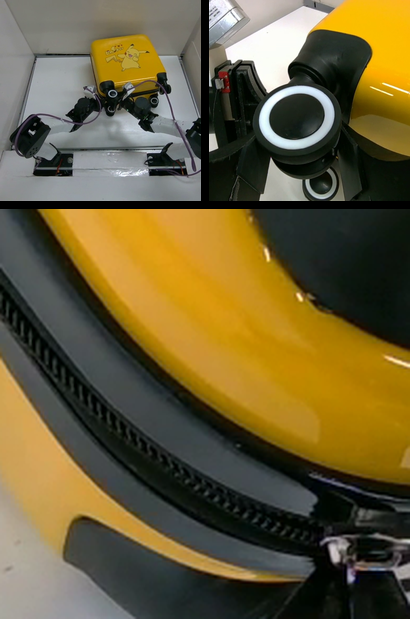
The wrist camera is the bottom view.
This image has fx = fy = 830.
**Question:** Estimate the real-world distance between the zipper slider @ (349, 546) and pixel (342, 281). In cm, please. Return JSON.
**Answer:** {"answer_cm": 5.0}

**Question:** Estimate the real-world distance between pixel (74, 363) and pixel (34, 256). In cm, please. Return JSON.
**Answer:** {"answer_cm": 1.8}

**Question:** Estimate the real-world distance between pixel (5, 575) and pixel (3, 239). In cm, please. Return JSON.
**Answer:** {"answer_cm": 11.8}

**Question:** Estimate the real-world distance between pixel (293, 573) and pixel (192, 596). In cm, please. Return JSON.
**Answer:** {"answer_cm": 4.0}

